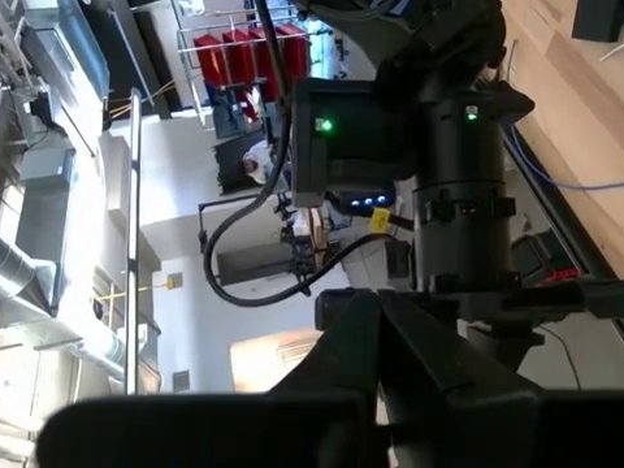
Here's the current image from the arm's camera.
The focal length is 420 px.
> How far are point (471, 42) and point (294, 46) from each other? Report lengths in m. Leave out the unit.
4.956
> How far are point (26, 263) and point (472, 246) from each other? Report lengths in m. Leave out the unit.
3.208
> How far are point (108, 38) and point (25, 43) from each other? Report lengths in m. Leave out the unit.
1.234
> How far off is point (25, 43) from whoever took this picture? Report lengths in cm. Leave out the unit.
382.9
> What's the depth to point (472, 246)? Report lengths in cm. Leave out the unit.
22.4
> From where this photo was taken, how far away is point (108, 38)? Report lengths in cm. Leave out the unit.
491.4
